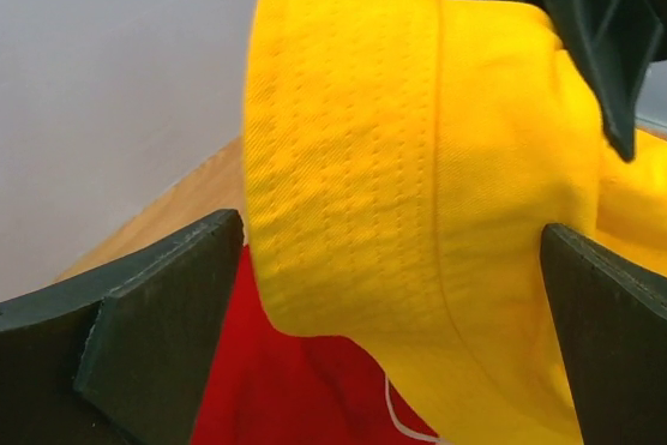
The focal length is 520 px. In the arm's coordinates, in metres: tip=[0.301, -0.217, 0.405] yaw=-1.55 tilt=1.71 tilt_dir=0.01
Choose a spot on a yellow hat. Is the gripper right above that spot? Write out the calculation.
Yellow hat: pixel (426, 148)
Where the gripper would land: (389, 226)
Gap right in the image ≈ 0.012 m
Gap up in the image ≈ 0.000 m
Image right, in the arm's axes = (cos(yaw), sin(yaw)) = (cos(-1.55), sin(-1.55)) = (0.021, -1.000)
Image up, in the arm's axes = (-sin(yaw), cos(yaw)) = (1.000, 0.021)
Move = gap right * image right + gap up * image up = 0.012 * (0.021, -1.000) + 0.000 * (1.000, 0.021) = (0.000, -0.012) m
New position = tip + move = (0.301, -0.217) + (0.000, -0.012) = (0.301, -0.229) m
Length of the move = sqrt(0.000^2 + (-0.012)^2) = 0.012 m
Lined up (within 0.02 m)? 0.012 < 0.02, so yes
